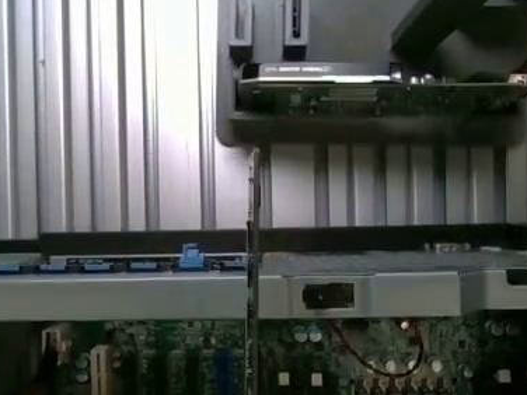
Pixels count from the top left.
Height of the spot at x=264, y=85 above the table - 7.9 centimeters
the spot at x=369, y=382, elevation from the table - 1.9 centimeters
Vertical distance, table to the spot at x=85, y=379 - 2.6 centimeters
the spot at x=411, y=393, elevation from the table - 2.7 centimeters
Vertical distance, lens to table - 38.7 centimeters
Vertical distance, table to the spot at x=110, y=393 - 2.4 centimeters
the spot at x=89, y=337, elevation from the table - 2.0 centimeters
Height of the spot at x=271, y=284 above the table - 17.1 centimeters
